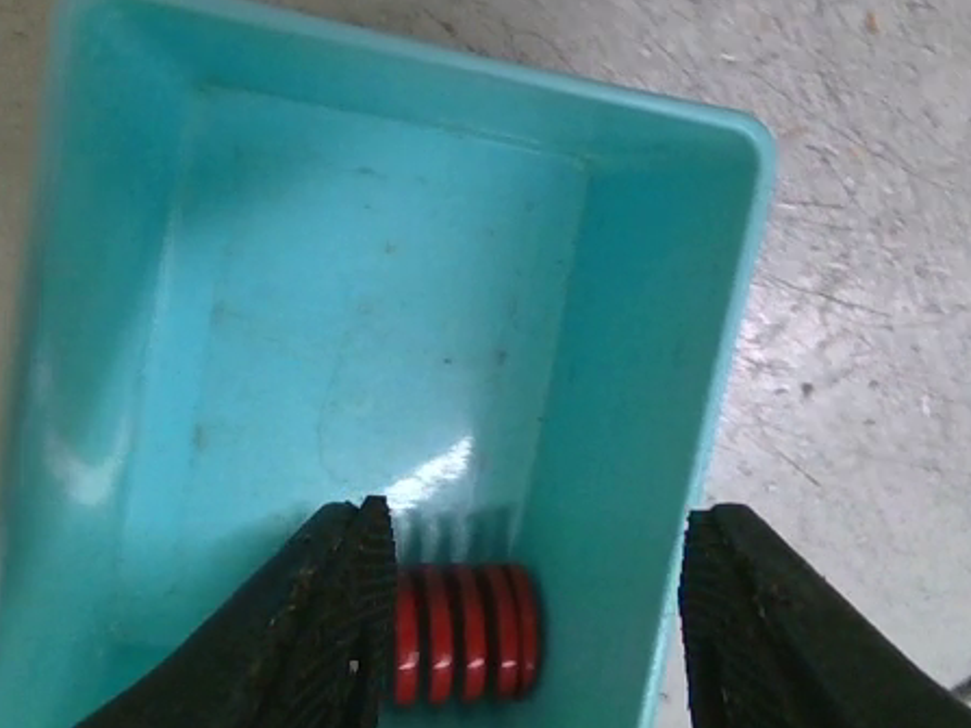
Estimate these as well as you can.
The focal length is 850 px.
is the small red spring more right than the gripper fingers
True or false? Answer: False
How much more forward travel do the fingers need to be level with the small red spring? (in cm) Answer: 5.5
